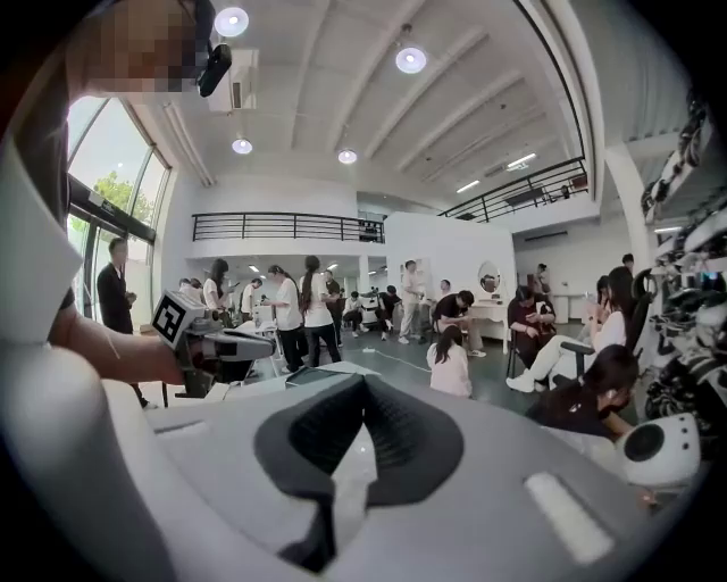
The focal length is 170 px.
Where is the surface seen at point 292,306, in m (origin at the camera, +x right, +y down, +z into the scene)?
(-0.986, 0.226, 2.286)

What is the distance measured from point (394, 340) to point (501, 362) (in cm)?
222.1

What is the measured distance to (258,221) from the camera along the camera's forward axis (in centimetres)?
469.8

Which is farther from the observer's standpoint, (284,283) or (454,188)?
(454,188)

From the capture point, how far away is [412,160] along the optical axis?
5830 mm

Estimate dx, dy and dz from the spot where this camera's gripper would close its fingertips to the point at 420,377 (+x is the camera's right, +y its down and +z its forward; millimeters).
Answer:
(777, 1120, 1977)

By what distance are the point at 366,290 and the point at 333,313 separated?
2.633 metres

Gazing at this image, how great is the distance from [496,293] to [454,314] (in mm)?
1111

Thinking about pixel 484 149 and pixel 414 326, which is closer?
pixel 414 326

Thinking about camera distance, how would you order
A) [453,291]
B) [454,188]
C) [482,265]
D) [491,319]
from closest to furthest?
[491,319]
[482,265]
[453,291]
[454,188]

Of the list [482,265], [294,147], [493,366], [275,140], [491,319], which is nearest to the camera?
[493,366]

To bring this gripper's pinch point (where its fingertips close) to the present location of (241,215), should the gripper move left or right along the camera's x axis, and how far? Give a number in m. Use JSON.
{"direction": "left", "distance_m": 3.828}

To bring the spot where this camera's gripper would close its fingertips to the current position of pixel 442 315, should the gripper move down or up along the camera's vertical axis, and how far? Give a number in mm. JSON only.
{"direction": "down", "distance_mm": 335}

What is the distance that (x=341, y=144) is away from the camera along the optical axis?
17.165 feet

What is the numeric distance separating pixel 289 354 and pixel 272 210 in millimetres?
4680

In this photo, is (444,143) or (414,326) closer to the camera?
(414,326)

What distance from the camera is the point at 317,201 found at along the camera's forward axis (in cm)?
549.3

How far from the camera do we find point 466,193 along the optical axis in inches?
273.39

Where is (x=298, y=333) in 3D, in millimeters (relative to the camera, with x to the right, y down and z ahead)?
(-1017, 680, 2546)

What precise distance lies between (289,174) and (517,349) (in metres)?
7.337

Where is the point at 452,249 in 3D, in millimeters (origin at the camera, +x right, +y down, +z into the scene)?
(2029, -924, 3582)

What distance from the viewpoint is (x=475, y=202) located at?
15.708 ft

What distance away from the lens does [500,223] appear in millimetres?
3627

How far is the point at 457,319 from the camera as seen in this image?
2388 mm

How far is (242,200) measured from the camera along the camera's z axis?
452.2cm

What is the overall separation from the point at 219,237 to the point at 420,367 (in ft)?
20.544

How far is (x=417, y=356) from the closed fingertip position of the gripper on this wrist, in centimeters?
306.5
